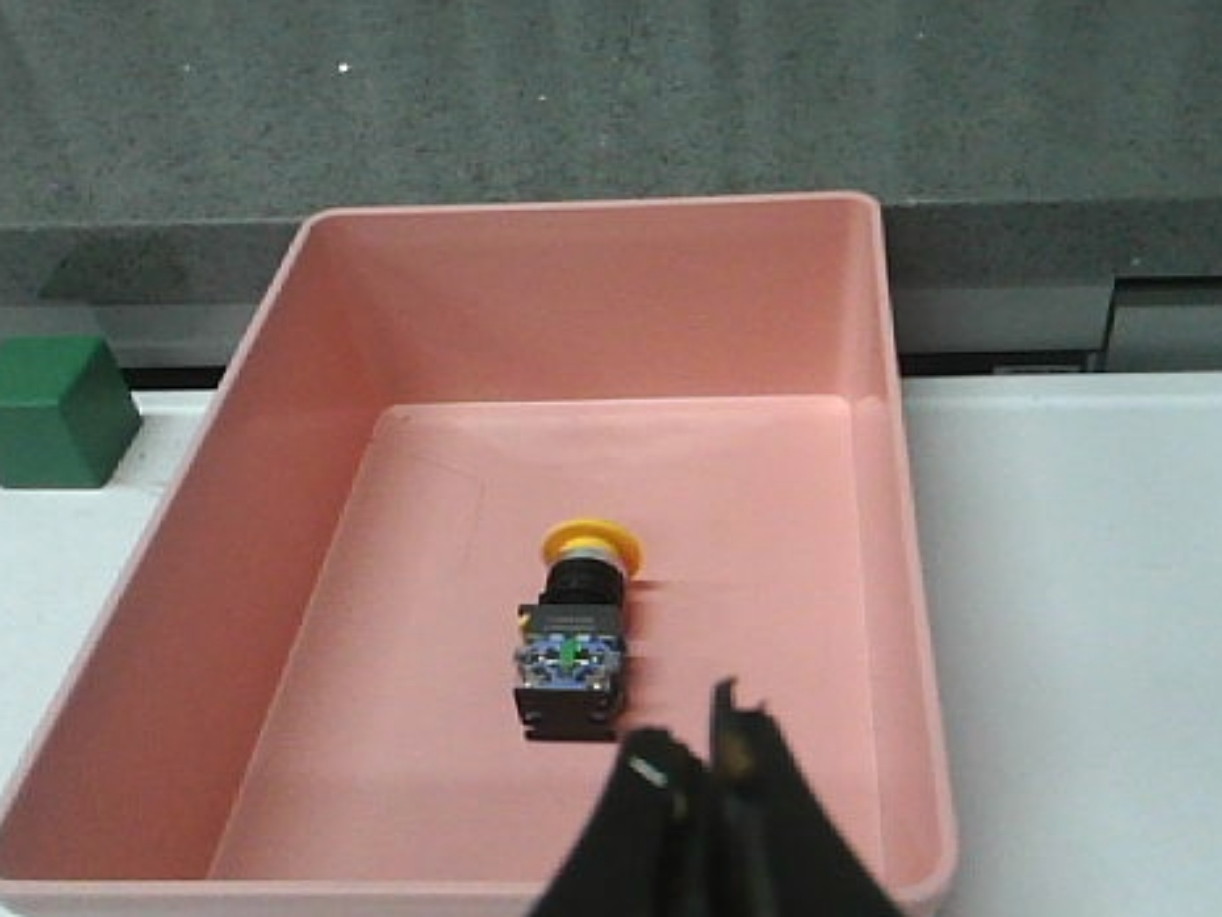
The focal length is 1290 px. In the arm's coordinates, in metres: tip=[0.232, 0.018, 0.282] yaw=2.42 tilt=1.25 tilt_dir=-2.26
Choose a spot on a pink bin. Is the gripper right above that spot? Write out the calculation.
Pink bin: pixel (282, 815)
Spot straight below the gripper: below the image
Error right in the image ≈ -0.163 m
Error up in the image ≈ 0.196 m
Image right, in the arm's axes = (cos(yaw), sin(yaw)) = (cos(2.42), sin(2.42)) = (-0.751, 0.661)
Image up, in the arm's axes = (-sin(yaw), cos(yaw)) = (-0.661, -0.751)
Move = error right · image right + error up · image up = -0.163 · (-0.751, 0.661) + 0.196 · (-0.661, -0.751) = (-0.007, -0.255) m
New position = tip + move = (0.232, 0.018) + (-0.007, -0.255) = (0.225, -0.237) m
Length of the move = √((-0.007)² + (-0.255)²) = 0.255 m
Lined up (within 0.02 m)? 0.255 ≥ 0.02, so no
